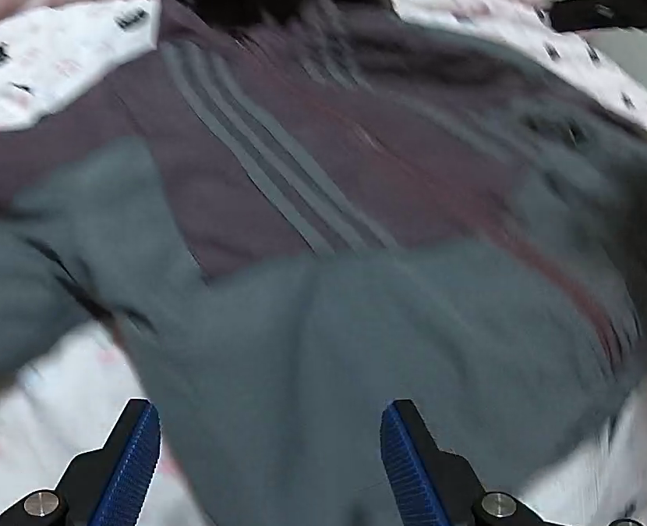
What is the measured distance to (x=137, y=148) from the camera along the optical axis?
0.213 meters

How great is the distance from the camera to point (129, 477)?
8.1 centimetres

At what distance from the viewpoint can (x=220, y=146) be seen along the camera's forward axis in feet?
0.840

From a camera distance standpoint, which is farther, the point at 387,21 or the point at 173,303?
the point at 387,21

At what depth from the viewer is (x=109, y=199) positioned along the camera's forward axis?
0.187 m

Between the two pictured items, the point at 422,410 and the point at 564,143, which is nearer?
the point at 422,410

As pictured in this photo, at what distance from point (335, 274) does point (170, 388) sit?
84 mm

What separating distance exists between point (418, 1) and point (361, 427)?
1.892 feet

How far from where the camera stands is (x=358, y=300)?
0.640 ft

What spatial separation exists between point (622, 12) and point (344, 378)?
20.5cm

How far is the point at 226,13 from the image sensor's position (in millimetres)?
366

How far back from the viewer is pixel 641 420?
23.6cm

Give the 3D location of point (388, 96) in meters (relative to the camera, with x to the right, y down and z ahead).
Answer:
(0.051, -0.124, 0.342)

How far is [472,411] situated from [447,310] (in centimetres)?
4.5

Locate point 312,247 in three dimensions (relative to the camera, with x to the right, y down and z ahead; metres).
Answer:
(-0.005, -0.007, 0.212)

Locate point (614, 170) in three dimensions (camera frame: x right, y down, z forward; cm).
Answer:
(20.1, -6.4, 28.0)

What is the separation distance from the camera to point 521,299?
21.1 centimetres

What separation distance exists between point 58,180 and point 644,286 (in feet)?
1.029

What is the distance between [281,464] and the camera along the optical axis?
150 mm

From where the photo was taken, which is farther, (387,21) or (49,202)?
(387,21)

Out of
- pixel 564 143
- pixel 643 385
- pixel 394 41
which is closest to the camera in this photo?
pixel 643 385

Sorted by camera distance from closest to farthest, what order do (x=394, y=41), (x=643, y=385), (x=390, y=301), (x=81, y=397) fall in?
(x=81, y=397) < (x=390, y=301) < (x=643, y=385) < (x=394, y=41)

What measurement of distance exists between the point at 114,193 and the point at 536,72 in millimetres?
391
